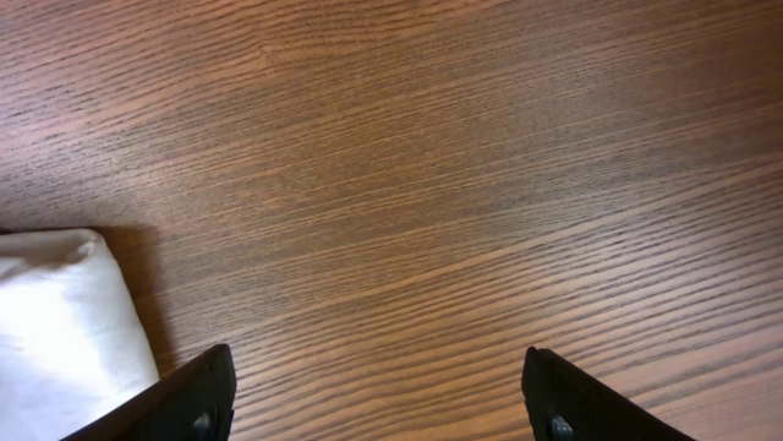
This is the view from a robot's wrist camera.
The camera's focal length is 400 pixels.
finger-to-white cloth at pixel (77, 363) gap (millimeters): 179
